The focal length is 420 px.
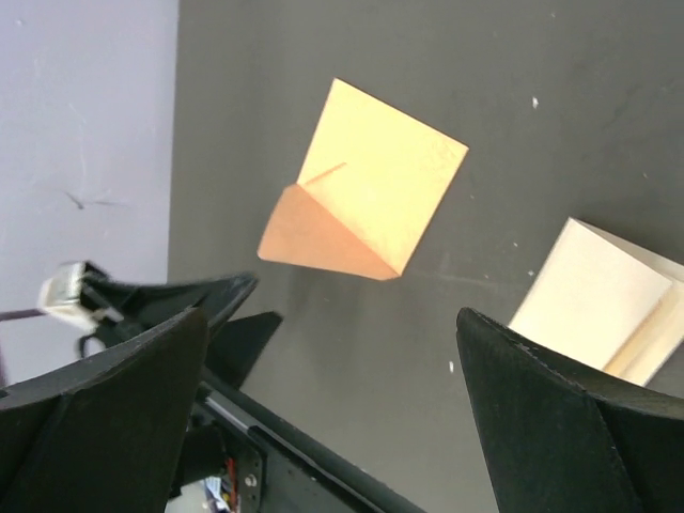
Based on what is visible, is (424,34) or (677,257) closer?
(677,257)

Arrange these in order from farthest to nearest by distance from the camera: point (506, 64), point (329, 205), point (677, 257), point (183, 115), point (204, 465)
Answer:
point (183, 115)
point (204, 465)
point (329, 205)
point (506, 64)
point (677, 257)

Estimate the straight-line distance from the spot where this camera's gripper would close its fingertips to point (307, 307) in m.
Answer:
0.279

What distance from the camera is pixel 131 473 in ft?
0.309

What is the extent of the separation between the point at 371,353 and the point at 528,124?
8.45 inches

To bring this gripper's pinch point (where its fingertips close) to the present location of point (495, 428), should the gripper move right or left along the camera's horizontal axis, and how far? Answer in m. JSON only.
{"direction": "right", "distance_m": 0.046}

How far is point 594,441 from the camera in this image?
2.78 inches

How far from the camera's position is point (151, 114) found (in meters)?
0.738

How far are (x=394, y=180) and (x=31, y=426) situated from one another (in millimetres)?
308

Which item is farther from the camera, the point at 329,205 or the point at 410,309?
the point at 329,205

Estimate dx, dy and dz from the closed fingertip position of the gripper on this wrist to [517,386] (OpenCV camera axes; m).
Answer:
(0.046, 0.010, -0.049)

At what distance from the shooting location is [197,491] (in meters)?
0.618

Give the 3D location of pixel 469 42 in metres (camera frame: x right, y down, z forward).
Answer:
(0.090, -0.154, 0.294)

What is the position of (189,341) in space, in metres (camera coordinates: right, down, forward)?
(-0.047, 0.025, 0.129)

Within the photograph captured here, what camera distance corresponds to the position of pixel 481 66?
0.288 m

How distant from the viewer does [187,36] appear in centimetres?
64.7

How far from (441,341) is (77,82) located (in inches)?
27.49

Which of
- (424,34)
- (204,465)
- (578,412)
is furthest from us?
(204,465)

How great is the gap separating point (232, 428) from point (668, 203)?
499 mm

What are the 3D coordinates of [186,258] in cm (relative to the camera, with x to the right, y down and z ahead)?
(-23.9, -0.3, 64.3)

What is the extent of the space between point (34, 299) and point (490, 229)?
27.72 inches

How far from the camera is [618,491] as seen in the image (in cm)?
6.5

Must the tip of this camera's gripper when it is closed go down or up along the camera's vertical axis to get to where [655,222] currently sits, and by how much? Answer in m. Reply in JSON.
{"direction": "up", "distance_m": 0.040}

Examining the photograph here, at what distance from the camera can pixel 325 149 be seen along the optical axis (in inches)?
15.99

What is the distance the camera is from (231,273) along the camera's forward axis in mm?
539

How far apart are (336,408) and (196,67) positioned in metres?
0.531
